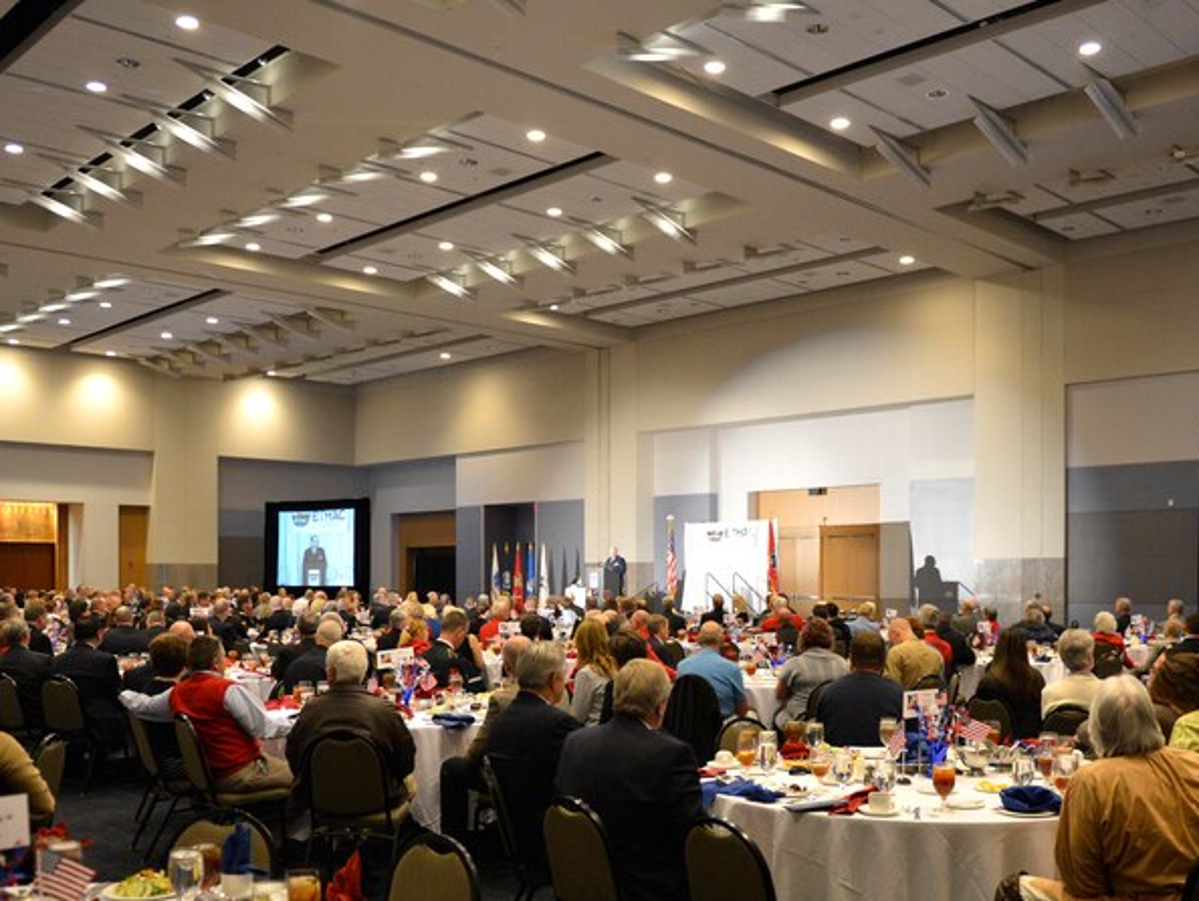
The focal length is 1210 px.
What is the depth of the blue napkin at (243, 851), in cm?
327.3
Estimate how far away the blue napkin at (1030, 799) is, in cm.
449.6
